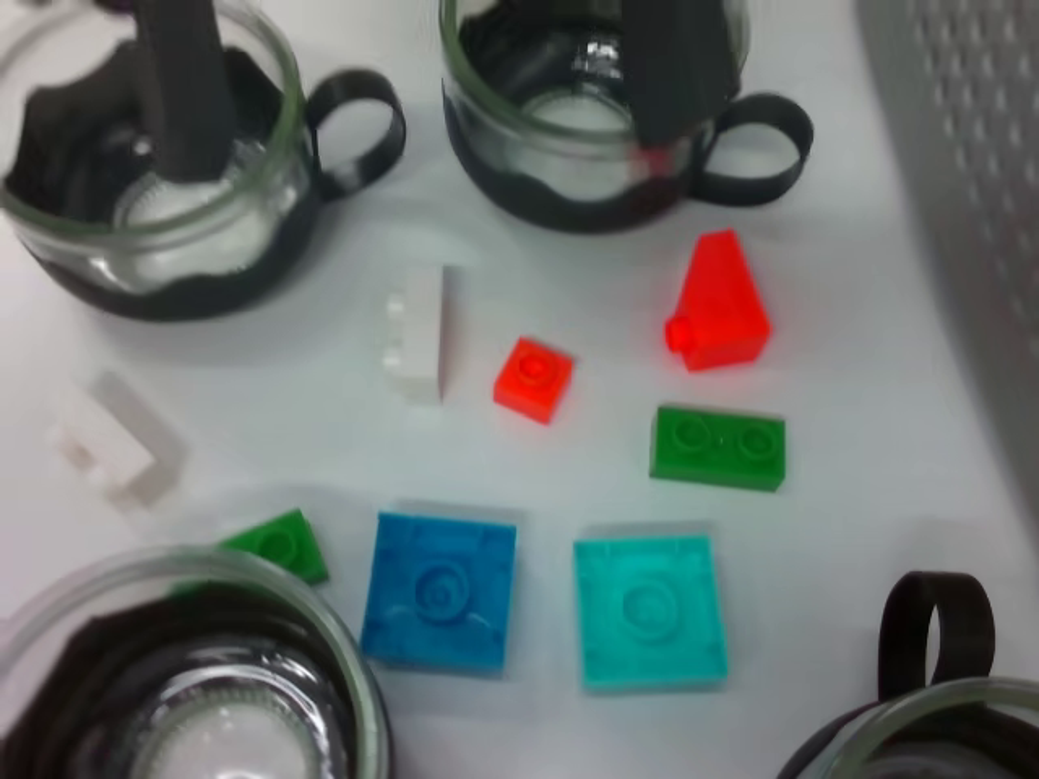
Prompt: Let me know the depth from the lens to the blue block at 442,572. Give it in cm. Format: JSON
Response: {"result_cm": 22.2}

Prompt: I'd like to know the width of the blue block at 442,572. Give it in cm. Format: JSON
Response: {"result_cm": 3.1}

